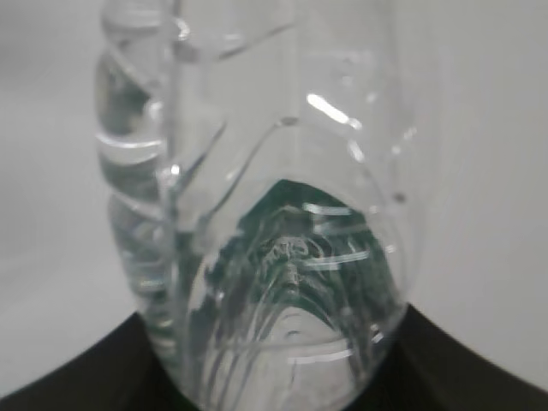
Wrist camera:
Compare the depth of the spot at pixel (74, 116) and the spot at pixel (44, 390); which is closer to the camera? Use a full sentence.
Comparing how far the spot at pixel (74, 116) and the spot at pixel (44, 390) are from the camera, the nearer is the spot at pixel (44, 390).
Estimate how far from the lens the spot at pixel (70, 393) is. Roughly is fine. Use a full sentence.
The spot at pixel (70, 393) is at a depth of 63 mm.
distance camera the spot at pixel (6, 260)
Roughly is fine. Use a full sentence.
The distance between the lens and the spot at pixel (6, 260) is 214 mm.
